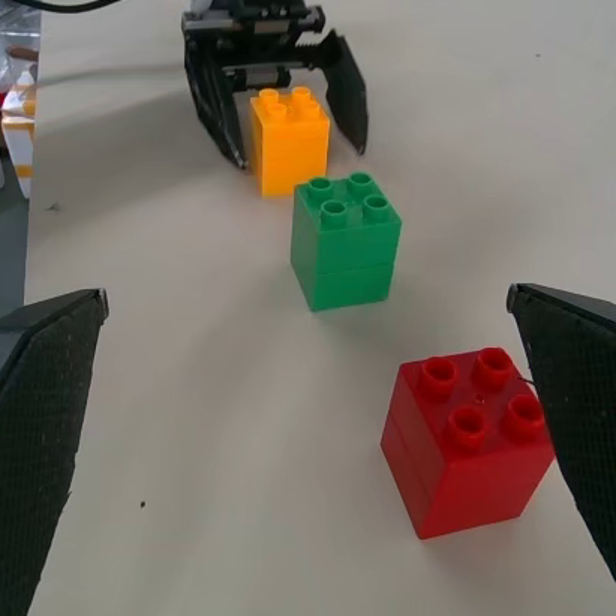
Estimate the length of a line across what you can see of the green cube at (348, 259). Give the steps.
Physical size ≈ 4.7 cm
Edges: (339, 181), (353, 303)
Apparent size = √((353 - 339)² + (303 - 181)²) = 123 px
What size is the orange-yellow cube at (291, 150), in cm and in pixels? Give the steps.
Physical size ≈ 4.5 cm
Edges: (290, 93), (292, 189)
Apparent size = √((292 - 290)² + (189 - 93)²) = 96 px
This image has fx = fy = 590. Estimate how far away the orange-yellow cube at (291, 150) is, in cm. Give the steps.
Distance = focal length × physical size / apparent size = 590 × 4.5 / 96 = 27.7 cm
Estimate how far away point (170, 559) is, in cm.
15.4
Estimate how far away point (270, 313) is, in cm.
22.8
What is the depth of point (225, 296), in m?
0.235
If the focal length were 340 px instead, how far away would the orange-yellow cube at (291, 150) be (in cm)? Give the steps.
Distance = focal length × physical size / apparent size = 340 × 4.5 / 96 = 15.9 cm
